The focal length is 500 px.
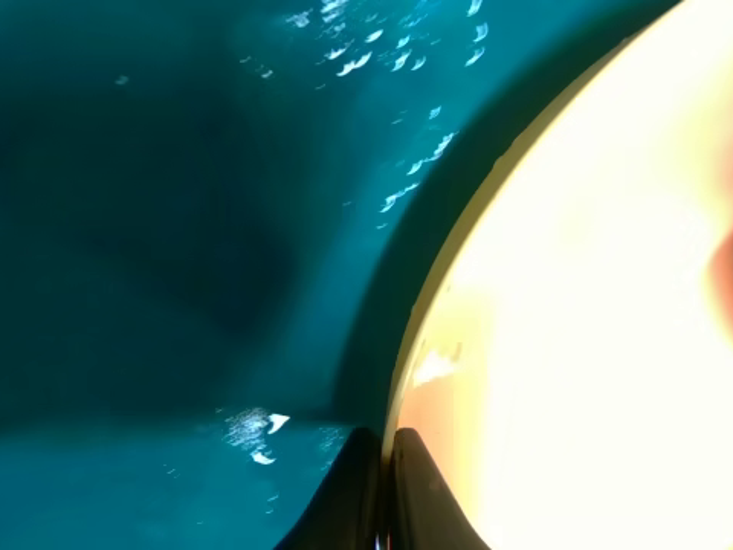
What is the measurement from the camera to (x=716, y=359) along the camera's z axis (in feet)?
0.375

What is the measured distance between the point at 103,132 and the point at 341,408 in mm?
65

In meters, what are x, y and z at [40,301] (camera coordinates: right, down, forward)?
(-0.053, 0.004, 0.081)

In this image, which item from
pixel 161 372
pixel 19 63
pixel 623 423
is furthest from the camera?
pixel 623 423

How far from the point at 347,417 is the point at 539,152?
0.208 feet

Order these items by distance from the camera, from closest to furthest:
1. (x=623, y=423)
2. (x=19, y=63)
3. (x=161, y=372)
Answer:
(x=19, y=63) → (x=161, y=372) → (x=623, y=423)

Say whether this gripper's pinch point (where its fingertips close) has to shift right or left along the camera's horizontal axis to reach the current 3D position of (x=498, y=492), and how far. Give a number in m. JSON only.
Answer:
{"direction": "right", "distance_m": 0.027}

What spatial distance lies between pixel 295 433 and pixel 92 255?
0.051 m

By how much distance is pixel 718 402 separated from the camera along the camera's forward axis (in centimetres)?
11.9

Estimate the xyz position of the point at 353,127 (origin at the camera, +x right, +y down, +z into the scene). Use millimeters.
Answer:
(-2, -24, 81)

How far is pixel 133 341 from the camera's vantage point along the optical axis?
0.087 m

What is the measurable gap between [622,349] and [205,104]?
0.312ft

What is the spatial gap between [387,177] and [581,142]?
0.116 ft

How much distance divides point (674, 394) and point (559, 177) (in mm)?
65

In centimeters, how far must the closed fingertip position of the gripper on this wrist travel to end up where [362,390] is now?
1.2

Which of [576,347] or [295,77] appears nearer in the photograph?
[295,77]

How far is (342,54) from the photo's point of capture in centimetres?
7.8

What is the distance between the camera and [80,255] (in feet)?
0.263

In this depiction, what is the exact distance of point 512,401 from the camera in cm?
10.2

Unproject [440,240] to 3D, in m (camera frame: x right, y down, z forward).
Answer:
(0.013, -0.006, 0.090)

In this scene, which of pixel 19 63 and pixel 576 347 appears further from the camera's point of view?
pixel 576 347

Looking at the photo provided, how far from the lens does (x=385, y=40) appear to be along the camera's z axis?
78 millimetres

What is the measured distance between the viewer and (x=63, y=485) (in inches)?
3.69

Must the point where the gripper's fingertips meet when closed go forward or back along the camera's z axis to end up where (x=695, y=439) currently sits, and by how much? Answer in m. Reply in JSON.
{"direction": "forward", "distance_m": 0.026}

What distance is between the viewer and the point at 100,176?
0.077 metres

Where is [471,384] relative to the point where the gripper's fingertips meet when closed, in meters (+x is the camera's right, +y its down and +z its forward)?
(0.019, -0.012, 0.003)
